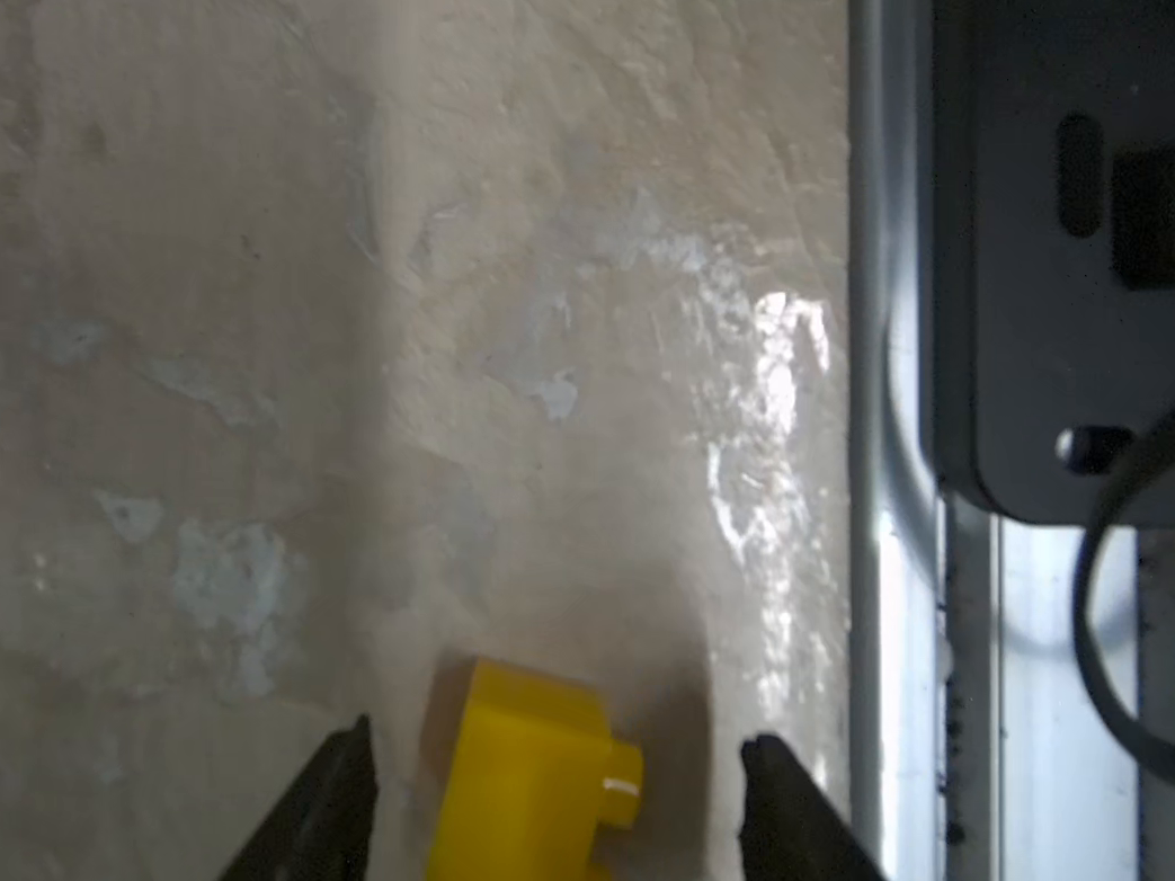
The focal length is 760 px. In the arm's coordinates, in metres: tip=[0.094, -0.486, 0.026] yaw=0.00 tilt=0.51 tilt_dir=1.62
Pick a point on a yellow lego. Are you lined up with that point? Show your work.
Yellow lego: at (542, 775)
Going straight down, the gripper lands at: (559, 787)
Gap right in the image ≈ -0.003 m
Gap up in the image ≈ 0.002 m
Image right, in the arm's axes = (cos(yaw), sin(yaw)) = (cos(0.00), sin(0.00)) = (1.000, 0.000)
Image up, in the arm's axes = (-sin(yaw), cos(yaw)) = (0.000, 1.000)
Move = gap right · image right + gap up · image up = -0.003 · (1.000, 0.000) + 0.002 · (0.000, 1.000) = (-0.003, 0.002) m
Goal = tip + move = (0.094, -0.486) + (-0.003, 0.002) = (0.091, -0.484) m
Length of the move = √((-0.003)² + 0.002²) = 0.004 m
Lined up (within 0.02 m)? 0.004 < 0.02, so yes
